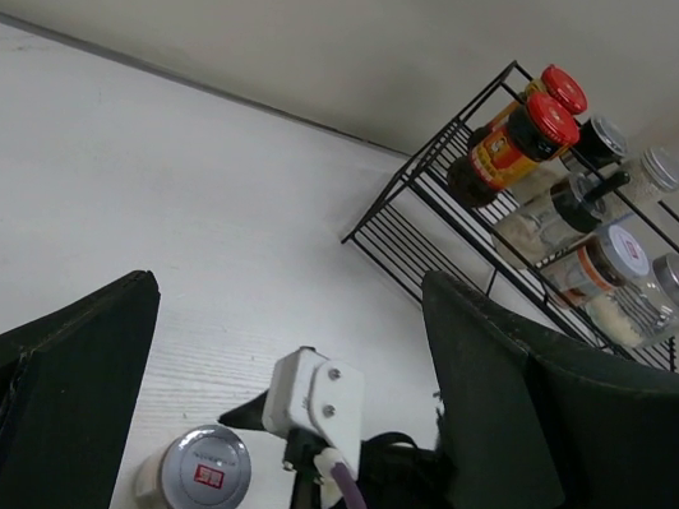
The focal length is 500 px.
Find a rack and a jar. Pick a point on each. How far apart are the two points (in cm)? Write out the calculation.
Rack: pixel (388, 237), depth: about 69.5 cm
Jar: pixel (609, 260), depth: about 50.7 cm
Gap in the image plane: about 19.8 cm
Depth gap = 69.5 - 50.7 = 18.8 cm
Total distance = sqrt(gap in the image plane^2 + depth gap^2) = sqrt(19.8^2 + 18.8^2) = 27.3 cm
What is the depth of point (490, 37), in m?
0.679
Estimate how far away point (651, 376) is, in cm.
7.0
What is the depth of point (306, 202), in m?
0.654
